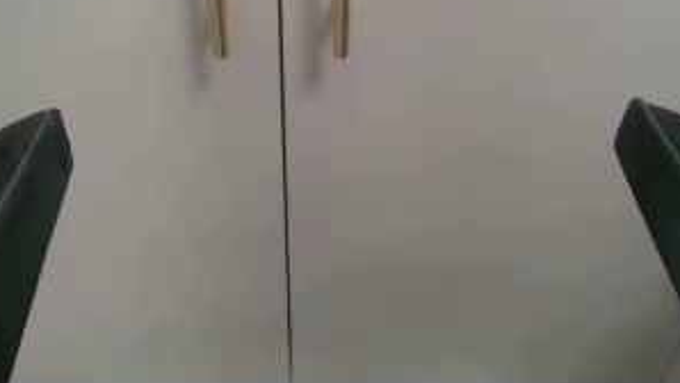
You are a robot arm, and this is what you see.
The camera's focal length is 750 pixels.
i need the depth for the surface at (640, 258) 67.7 centimeters
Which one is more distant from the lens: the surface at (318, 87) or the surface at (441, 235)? the surface at (441, 235)
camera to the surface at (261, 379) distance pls 76.1 centimeters
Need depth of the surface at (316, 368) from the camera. 75.5 centimeters
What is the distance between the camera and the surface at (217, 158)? 55.0 centimeters
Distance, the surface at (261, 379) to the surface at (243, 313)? 11.1 centimeters
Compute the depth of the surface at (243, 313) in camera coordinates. 68.4 centimeters
